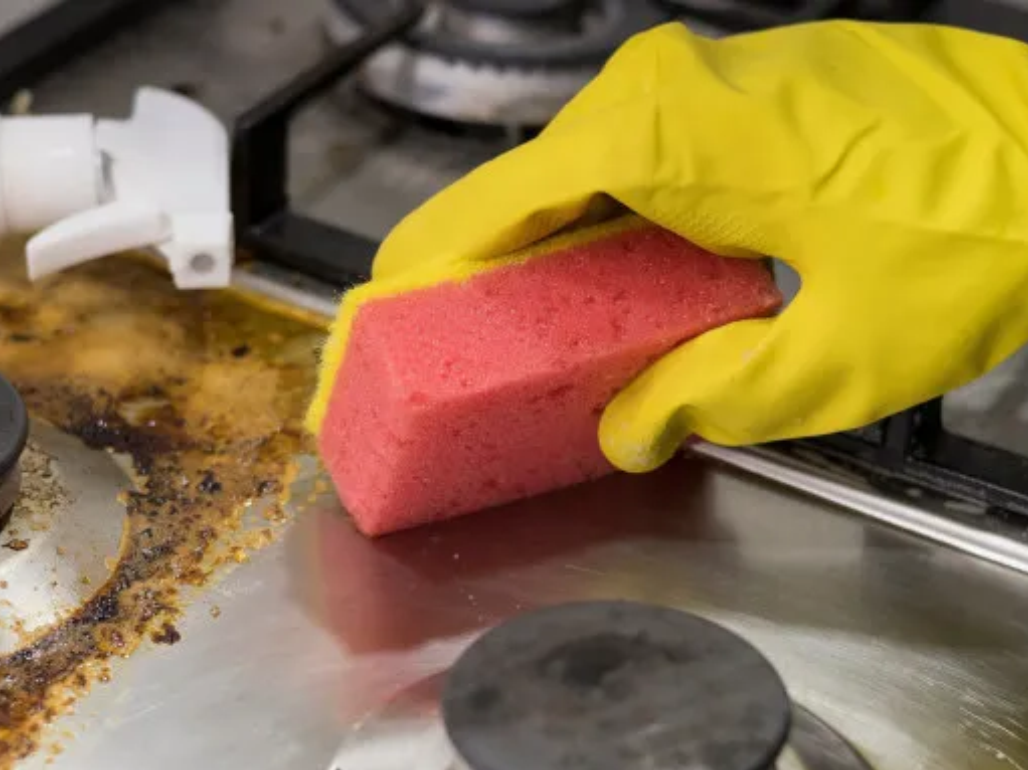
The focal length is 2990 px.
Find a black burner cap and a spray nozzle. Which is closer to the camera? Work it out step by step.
Black burner cap: at (616, 712), depth ≈ 56.9 cm
Spray nozzle: at (141, 191), depth ≈ 71.8 cm
Compare the depths: 56.9 < 71.8
Answer: black burner cap
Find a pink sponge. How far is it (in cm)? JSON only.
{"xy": [509, 370], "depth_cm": 63.3}
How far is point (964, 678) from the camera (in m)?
0.637
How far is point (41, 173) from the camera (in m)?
0.720
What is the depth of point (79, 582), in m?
0.649
